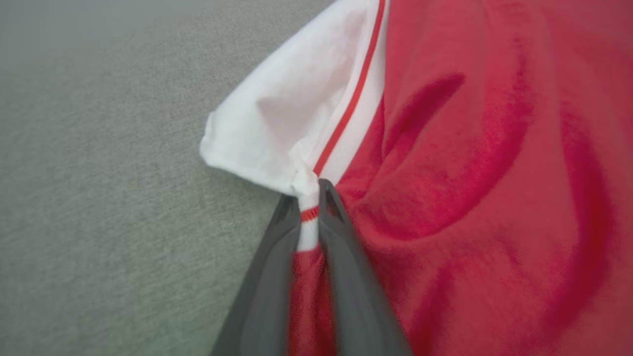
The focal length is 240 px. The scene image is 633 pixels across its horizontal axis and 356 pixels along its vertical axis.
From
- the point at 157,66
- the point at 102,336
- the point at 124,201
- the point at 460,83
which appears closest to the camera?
the point at 102,336

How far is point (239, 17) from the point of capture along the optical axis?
0.155 m

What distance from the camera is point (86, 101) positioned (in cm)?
12.1

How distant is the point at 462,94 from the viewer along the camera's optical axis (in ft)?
0.360

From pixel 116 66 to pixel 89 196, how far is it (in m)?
0.085

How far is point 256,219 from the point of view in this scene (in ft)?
0.281

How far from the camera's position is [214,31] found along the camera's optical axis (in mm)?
148

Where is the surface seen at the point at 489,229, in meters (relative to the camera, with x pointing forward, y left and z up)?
(0.091, -0.066, -0.022)

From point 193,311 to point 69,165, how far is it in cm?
8.8

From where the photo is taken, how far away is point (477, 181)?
4.03 inches

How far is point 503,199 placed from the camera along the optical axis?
3.86 inches

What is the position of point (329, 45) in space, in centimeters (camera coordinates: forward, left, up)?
(11.9, -0.6, 6.2)

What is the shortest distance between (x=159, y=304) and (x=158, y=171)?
50 millimetres

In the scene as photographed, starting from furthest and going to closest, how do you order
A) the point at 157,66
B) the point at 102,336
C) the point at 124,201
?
1. the point at 157,66
2. the point at 124,201
3. the point at 102,336

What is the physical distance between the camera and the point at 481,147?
0.106 metres

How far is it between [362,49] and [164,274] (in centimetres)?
13.4

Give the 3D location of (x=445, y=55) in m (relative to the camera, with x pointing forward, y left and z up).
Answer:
(0.114, -0.062, 0.055)

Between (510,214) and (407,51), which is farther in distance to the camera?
(407,51)

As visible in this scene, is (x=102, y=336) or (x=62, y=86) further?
(x=62, y=86)

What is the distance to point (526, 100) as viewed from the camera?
11.6 centimetres

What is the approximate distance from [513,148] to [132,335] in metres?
0.161

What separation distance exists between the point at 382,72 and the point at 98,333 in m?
0.157
